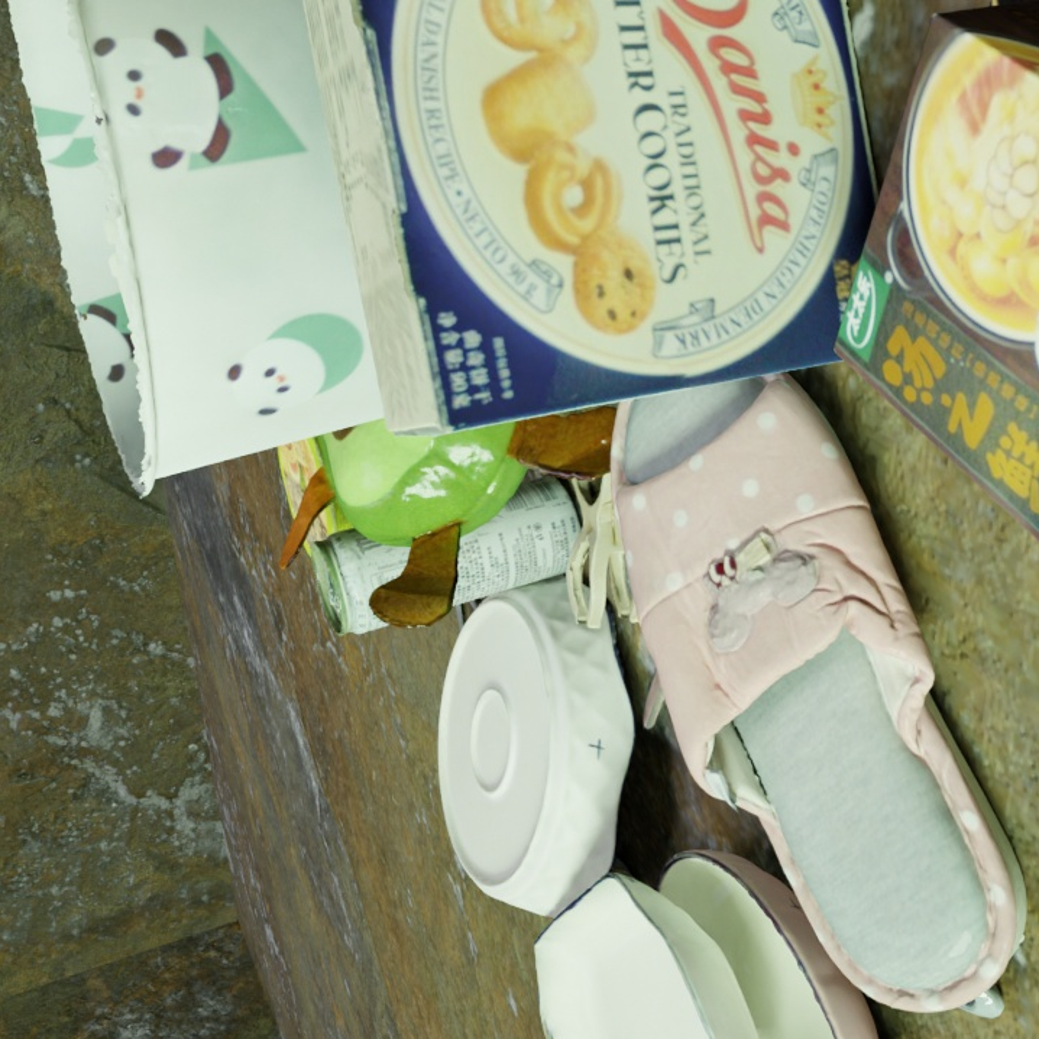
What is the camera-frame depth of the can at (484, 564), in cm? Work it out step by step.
Opposite edges: (319, 593), (579, 517)
Real size parallel to the image plane ≈ 15.4 cm
Apparent size = √((579 − 319)² + (593 − 517)²) = 271 px
Focal length ≈ 1330 px
Depth = focal length × real size / apparent size = 1330 × 15.4 / 271 = 75.6 cm
